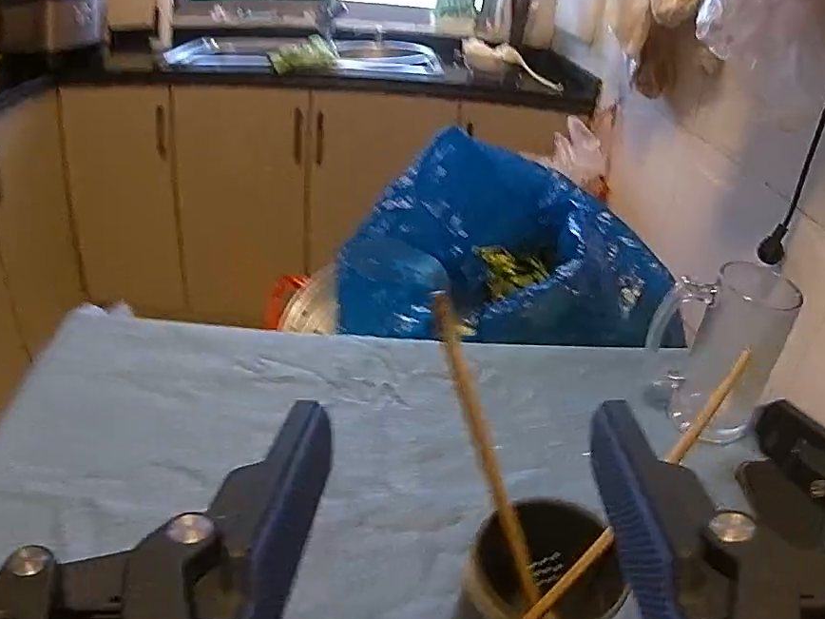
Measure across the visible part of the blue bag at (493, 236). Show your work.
Physical size ≈ 39.7 cm
Edge pixels: (358, 229), (643, 244)
Apparent size = sqrt((643 - 358)^2 + (244 - 229)^2) = 285 px
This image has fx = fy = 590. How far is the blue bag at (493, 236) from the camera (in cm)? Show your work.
Depth = focal length * physical size / apparent size = 590 * 39.7 / 285 = 82.2 cm
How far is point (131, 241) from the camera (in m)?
1.48
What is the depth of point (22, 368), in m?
1.18
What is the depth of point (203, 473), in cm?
37.9
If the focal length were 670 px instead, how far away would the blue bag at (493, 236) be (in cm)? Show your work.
Depth = focal length * physical size / apparent size = 670 * 39.7 / 285 = 93.3 cm
